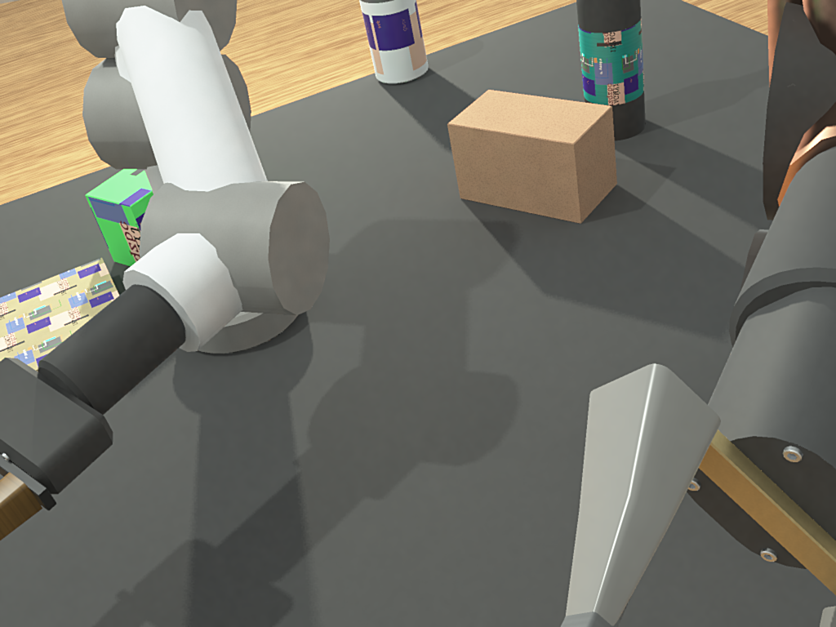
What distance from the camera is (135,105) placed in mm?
720

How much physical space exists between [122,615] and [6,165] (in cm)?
258.0

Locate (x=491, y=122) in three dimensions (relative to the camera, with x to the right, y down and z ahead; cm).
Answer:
(6.8, -17.5, 90.6)

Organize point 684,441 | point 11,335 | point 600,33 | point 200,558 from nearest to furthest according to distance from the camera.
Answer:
point 684,441 < point 200,558 < point 11,335 < point 600,33

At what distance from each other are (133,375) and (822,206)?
1.332 feet

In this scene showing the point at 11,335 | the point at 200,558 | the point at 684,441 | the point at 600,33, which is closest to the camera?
the point at 684,441

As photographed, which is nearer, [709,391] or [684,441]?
[684,441]

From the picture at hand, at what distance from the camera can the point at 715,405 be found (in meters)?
0.299

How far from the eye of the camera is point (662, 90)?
1.074 metres

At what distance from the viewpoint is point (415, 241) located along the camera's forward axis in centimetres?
92.2

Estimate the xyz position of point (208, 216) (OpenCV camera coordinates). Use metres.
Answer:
(-0.131, -0.061, 0.620)

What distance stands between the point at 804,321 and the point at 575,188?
591 millimetres

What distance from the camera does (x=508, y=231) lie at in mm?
908

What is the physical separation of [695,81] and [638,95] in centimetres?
12.9

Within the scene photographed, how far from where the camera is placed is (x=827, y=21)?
0.368 m

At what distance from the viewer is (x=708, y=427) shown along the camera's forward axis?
260 millimetres

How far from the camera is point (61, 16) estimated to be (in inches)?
156.61

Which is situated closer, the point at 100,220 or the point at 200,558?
the point at 200,558

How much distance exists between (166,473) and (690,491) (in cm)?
51.2

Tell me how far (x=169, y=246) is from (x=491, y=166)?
1.276 feet

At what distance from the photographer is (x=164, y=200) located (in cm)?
63.7

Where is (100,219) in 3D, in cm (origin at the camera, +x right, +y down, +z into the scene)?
(-30.6, -9.1, 95.5)
